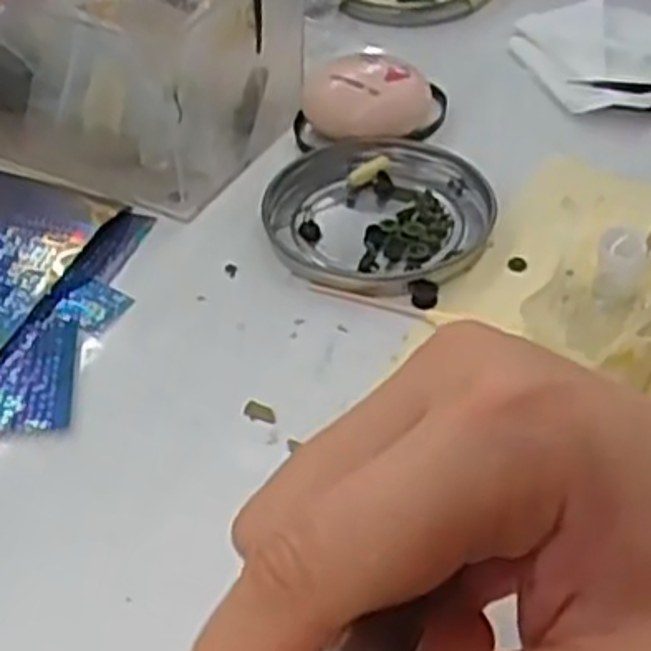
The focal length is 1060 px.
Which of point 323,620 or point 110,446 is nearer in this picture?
point 323,620

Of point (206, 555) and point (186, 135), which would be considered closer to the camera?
point (206, 555)

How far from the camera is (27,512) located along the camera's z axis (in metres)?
0.289

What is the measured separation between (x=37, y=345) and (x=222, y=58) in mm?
122

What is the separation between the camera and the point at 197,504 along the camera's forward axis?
0.951 feet

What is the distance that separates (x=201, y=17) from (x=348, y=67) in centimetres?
7.4

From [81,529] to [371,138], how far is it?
190 millimetres

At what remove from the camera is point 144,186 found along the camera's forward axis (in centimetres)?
38.5

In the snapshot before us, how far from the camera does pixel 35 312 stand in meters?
0.347

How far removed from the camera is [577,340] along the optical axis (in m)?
0.287

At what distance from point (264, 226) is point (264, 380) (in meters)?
0.068

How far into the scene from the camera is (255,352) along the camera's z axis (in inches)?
13.17

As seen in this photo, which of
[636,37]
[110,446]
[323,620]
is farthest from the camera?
[636,37]

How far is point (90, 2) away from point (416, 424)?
280mm

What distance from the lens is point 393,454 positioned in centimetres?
16.3

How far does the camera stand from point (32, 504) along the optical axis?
291 mm

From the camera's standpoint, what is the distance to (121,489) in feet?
0.969

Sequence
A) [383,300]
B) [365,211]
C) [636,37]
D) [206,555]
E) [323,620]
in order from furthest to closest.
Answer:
[636,37] > [365,211] > [383,300] > [206,555] > [323,620]

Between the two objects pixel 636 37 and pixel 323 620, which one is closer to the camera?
pixel 323 620

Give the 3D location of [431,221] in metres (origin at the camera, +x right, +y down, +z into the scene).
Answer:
(0.037, -0.036, 0.376)

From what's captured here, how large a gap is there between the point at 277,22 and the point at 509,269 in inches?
5.18

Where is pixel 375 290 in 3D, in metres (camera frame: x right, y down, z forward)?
(0.016, -0.011, 0.350)

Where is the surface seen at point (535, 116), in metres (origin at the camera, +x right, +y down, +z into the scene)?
(0.083, -0.083, 0.432)
